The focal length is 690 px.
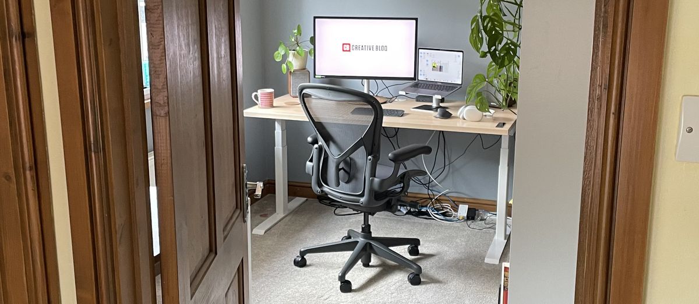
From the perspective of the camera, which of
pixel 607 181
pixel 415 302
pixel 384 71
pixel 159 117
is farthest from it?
pixel 384 71

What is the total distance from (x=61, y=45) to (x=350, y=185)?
2166 mm

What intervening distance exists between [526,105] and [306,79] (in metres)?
2.85

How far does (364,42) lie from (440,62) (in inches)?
17.5

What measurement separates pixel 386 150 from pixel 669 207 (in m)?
3.37

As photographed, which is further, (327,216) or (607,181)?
(327,216)

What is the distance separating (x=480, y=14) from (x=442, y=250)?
1.41 metres

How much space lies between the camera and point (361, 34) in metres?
3.93

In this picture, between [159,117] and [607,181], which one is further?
[159,117]

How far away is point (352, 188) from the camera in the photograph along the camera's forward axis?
3.23 m

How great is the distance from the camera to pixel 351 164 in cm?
321

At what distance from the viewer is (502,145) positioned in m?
3.57

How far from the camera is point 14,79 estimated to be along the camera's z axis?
1.17 m

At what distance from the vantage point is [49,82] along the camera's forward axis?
1.18m

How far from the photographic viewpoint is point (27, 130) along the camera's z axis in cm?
119

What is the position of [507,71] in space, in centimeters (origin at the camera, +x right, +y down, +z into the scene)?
(62, -31, 270)

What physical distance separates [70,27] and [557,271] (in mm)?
1040

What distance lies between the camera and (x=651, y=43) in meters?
0.95

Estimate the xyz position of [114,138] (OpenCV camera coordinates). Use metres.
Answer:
(-0.41, -0.02, 1.21)

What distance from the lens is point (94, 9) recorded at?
113cm

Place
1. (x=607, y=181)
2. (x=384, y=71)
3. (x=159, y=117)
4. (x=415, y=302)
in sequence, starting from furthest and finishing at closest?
(x=384, y=71)
(x=415, y=302)
(x=159, y=117)
(x=607, y=181)

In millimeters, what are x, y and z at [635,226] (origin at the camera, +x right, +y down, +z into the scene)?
(415, 108, 1006)

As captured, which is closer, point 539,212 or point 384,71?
point 539,212
